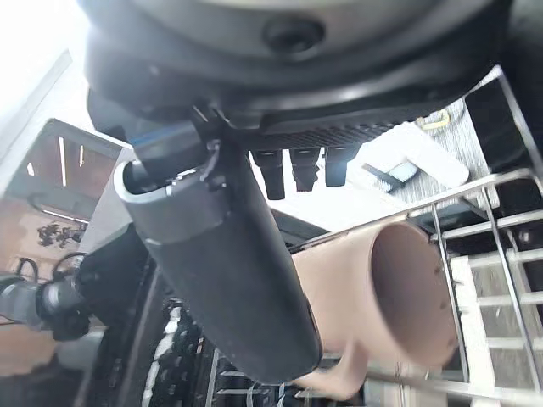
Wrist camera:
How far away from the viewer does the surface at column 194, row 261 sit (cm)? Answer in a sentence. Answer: The estimated depth of the surface at column 194, row 261 from the camera is 6.2 centimeters.
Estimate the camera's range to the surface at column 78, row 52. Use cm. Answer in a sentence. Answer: The distance between the lens and the surface at column 78, row 52 is 4.4 centimeters.
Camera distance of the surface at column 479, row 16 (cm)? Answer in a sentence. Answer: The estimated depth of the surface at column 479, row 16 from the camera is 4.3 centimeters.
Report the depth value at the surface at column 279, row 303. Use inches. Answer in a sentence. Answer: The range from the camera to the surface at column 279, row 303 is 2.8 inches.
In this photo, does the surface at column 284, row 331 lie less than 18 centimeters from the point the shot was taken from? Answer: yes
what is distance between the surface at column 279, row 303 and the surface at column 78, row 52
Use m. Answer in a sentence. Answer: Taking depth into account, the surface at column 279, row 303 and the surface at column 78, row 52 are 0.070 meters apart.
